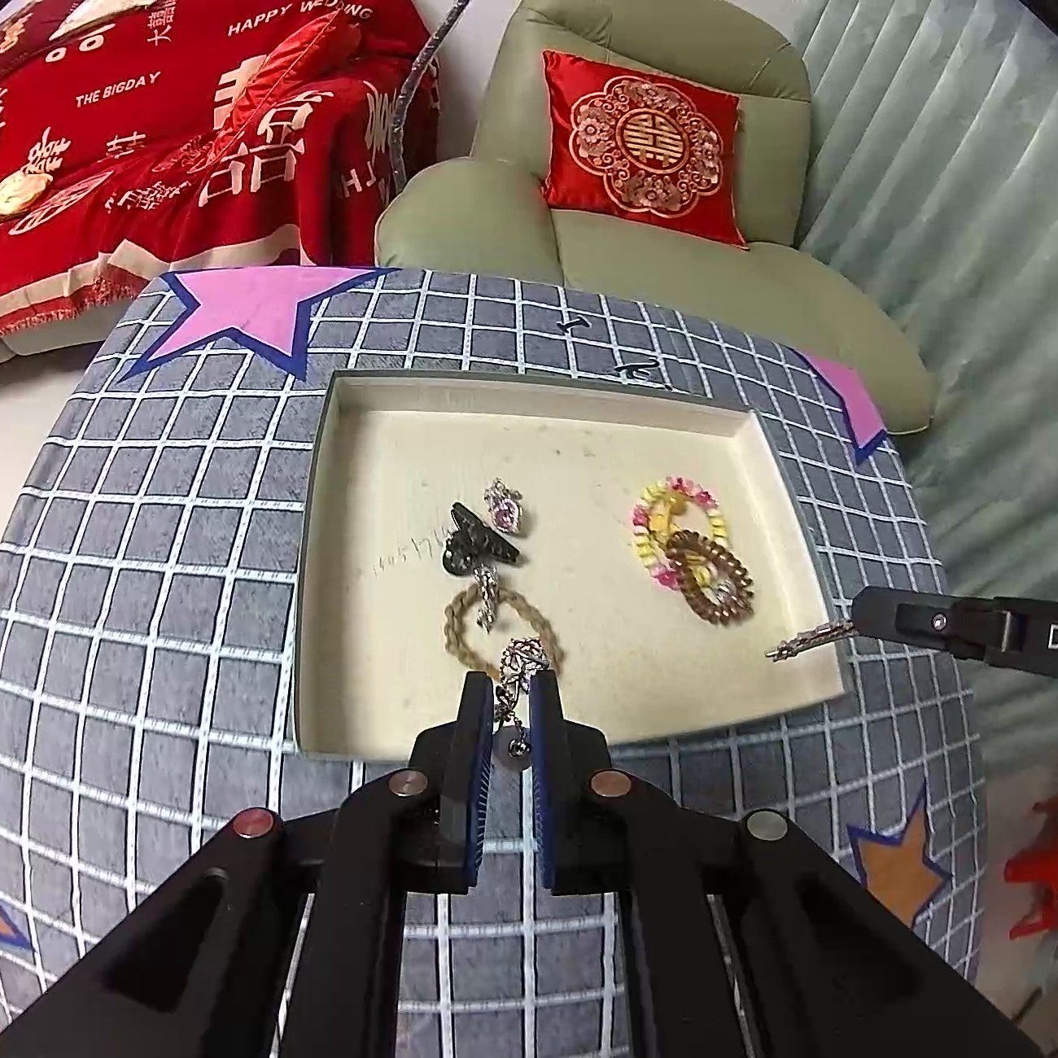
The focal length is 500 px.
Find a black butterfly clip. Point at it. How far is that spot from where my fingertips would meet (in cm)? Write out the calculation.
Where the fingertips would meet: pixel (511, 688), depth ≈ 13.1 cm
Black butterfly clip: pixel (473, 541), depth ≈ 25.0 cm
Ahead = object depth − fingertip depth = 25.0 − 13.1 = 11.9 cm
Right of the fingertips ≈ -1.9 cm
Down from the fingertips ≈ -4.3 cm
Total distance = √(ahead² + right² + down²) = √(11.9² + (-1.9)² + (-4.3)²) = 12.8 cm
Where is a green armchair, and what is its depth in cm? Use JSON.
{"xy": [468, 215], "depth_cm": 54.6}
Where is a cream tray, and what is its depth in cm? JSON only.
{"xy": [405, 442], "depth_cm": 28.8}
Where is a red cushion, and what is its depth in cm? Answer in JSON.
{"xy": [640, 145], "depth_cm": 65.7}
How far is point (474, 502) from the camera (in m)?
0.277
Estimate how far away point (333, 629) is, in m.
0.229
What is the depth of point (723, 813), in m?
0.226
